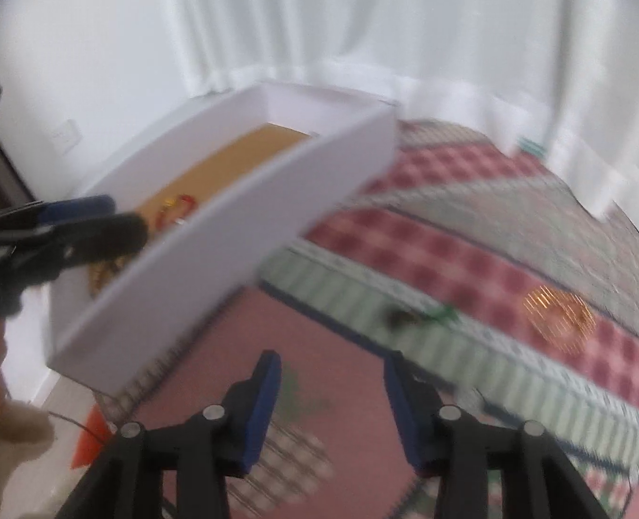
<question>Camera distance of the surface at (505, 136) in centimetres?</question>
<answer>Roughly 37.5 centimetres</answer>
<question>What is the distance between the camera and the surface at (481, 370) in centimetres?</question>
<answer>Roughly 21.1 centimetres</answer>
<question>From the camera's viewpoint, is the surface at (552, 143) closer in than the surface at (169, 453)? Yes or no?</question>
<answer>No</answer>
